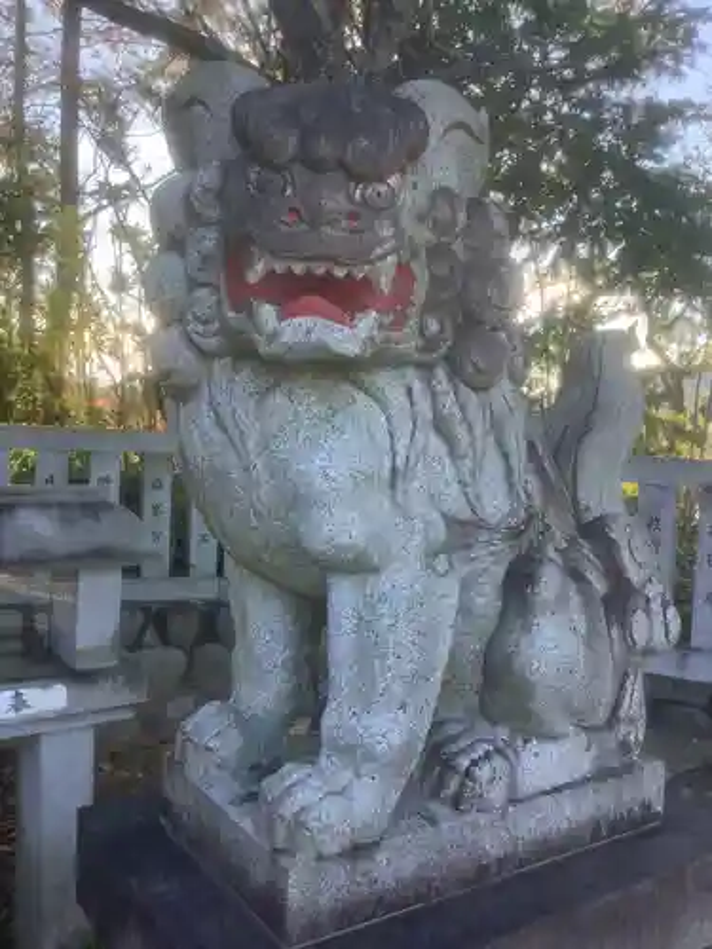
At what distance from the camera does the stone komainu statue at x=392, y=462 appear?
About 2.21m.
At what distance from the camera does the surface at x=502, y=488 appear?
About 2.32m.
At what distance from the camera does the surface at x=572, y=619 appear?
About 2.34m.
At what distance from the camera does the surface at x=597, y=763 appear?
About 2.46m.
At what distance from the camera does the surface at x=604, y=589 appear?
About 2.41m.
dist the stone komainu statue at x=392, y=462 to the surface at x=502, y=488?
About 0.21m.
